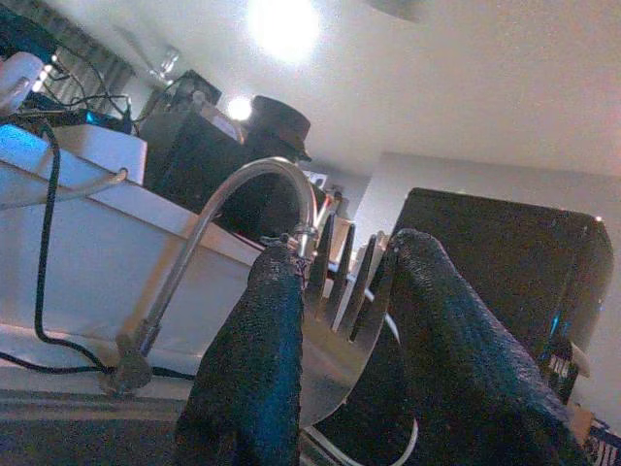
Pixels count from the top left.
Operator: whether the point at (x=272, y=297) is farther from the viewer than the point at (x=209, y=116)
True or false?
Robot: false
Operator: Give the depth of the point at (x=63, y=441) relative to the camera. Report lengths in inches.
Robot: 15.4 inches
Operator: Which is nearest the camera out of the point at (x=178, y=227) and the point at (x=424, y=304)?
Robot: the point at (x=424, y=304)
